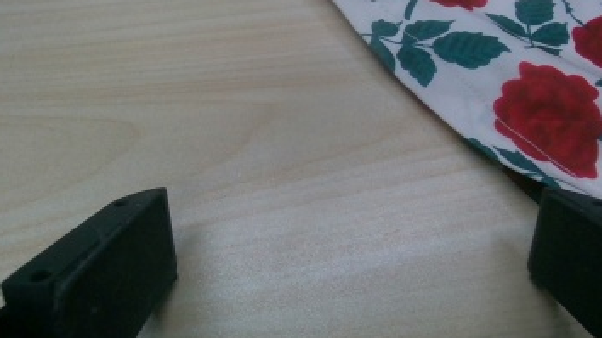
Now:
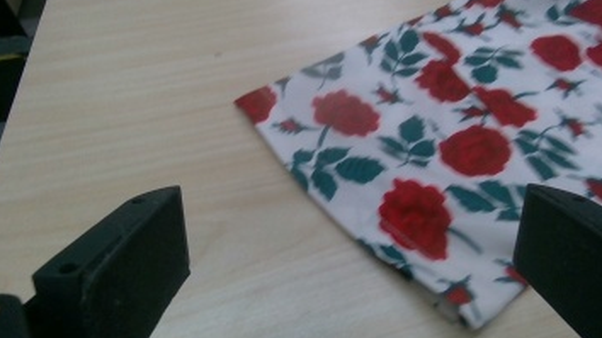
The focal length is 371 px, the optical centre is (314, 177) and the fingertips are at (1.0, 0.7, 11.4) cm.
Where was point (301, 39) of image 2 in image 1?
out of view
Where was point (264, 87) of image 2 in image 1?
out of view
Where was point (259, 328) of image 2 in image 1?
[324, 247]
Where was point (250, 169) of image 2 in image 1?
[311, 40]
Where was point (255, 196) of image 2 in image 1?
[319, 73]
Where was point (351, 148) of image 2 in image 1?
[453, 21]
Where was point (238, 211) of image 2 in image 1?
[295, 91]
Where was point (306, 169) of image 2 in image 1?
[391, 44]
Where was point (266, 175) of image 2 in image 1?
[333, 50]
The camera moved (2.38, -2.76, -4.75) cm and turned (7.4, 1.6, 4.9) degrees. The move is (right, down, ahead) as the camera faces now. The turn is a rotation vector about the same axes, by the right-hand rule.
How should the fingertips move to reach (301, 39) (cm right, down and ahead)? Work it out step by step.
Match in image 1: out of view, so can't triangulate
Depth ~ 24.8 cm
Right of the camera = (x - centre x) * depth / focal length = (301 - 314) * 24.8 / 371 = -0.9 cm
Down from the camera = (y - centre y) * depth / focal length = (39 - 177) * 24.8 / 371 = -9.2 cm
Offset = (right, down, depth) - fingertips = (-0.9, -9.2, 24.8) - (1.0, 0.7, 11.4) = (-1.9, -9.9, 13.4) cm
Between the fingers? no
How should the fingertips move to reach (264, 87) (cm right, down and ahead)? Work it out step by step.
Match in image 1: out of view, so can't triangulate
Depth ~ 21.9 cm
Right of the camera = (x - centre x) * depth / focal length = (264 - 314) * 21.9 / 371 = -3.0 cm
Down from the camera = (y - centre y) * depth / focal length = (87 - 177) * 21.9 / 371 = -5.3 cm
Offset = (right, down, depth) - fingertips = (-3.0, -5.3, 21.9) - (1.0, 0.7, 11.4) = (-4.0, -6.0, 10.5) cm
Between the fingers? no
